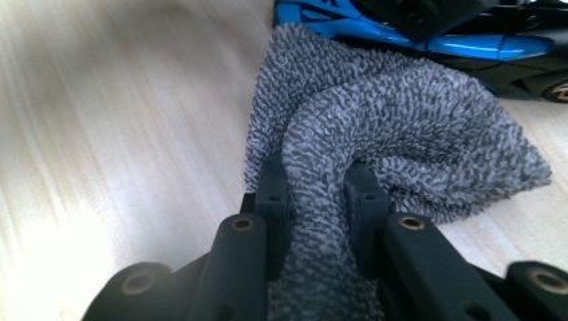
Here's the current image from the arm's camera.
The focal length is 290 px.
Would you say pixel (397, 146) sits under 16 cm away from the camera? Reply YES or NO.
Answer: YES
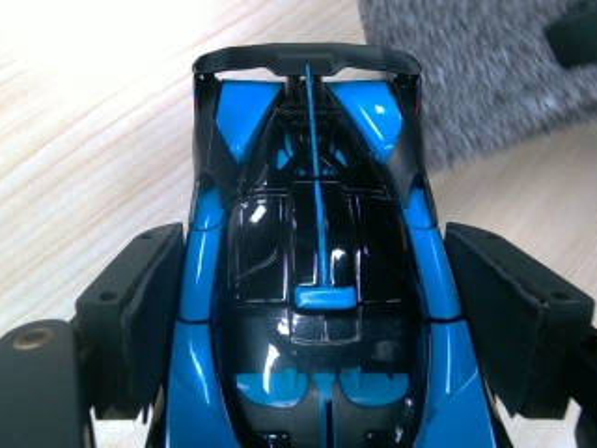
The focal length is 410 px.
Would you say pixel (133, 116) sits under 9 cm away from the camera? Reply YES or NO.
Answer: NO
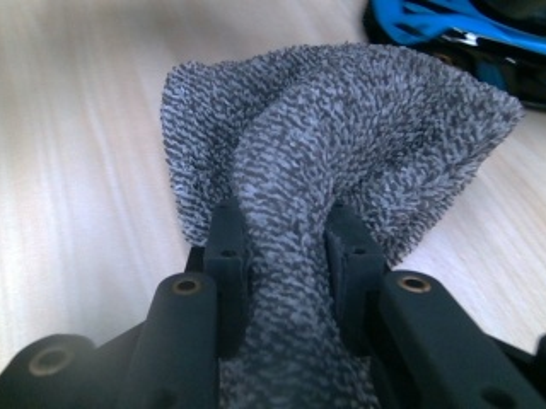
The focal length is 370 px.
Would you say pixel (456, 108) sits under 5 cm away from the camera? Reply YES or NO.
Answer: NO
